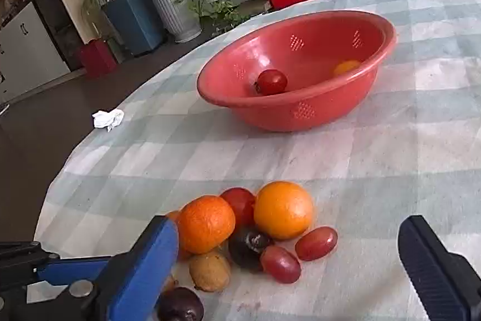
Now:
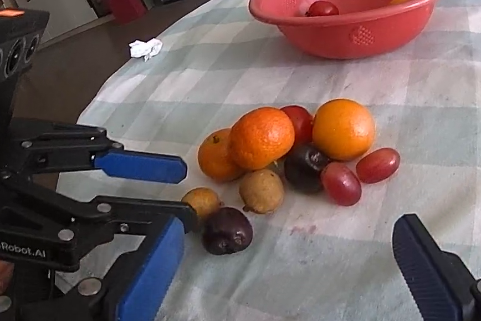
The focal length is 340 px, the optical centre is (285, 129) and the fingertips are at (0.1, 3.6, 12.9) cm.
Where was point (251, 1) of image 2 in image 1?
[200, 78]
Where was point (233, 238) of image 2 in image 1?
[184, 316]
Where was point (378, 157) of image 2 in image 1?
[316, 236]
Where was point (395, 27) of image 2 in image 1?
[336, 99]
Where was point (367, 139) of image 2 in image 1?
[305, 219]
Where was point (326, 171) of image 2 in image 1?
[264, 254]
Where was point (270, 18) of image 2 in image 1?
[215, 98]
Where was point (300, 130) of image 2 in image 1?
[242, 213]
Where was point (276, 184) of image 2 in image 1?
[221, 266]
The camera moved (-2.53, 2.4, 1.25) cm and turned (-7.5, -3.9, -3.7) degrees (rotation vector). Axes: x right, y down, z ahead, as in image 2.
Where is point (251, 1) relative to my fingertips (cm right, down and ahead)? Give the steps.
In image 1: (200, 78)
Lens distortion: too large to triangulate
Depth ≈ 31.3 cm
Right of the camera ≈ -3.3 cm
Down from the camera ≈ -12.4 cm
Offset = (right, down, depth) - fingertips = (-3.3, -12.4, 31.3) - (0.1, 3.6, 12.9) = (-3.4, -16.0, 18.4) cm
Between the fingers? no
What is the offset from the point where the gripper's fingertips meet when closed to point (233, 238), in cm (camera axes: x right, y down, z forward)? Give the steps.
In image 1: (184, 316)
Lens distortion: too large to triangulate
Depth ≈ 18.0 cm
Right of the camera ≈ -2.9 cm
Down from the camera ≈ 6.0 cm
Offset = (right, down, depth) - fingertips = (-2.9, 6.0, 18.0) - (0.1, 3.6, 12.9) = (-3.0, 2.4, 5.1) cm
Between the fingers? no
